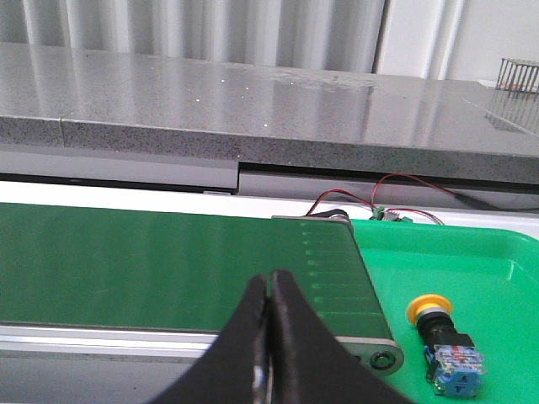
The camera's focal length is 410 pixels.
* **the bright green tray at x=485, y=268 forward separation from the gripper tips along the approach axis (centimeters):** 31.3
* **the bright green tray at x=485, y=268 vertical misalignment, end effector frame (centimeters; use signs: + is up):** -17.4
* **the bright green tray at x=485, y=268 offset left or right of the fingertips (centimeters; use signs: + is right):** 24.0
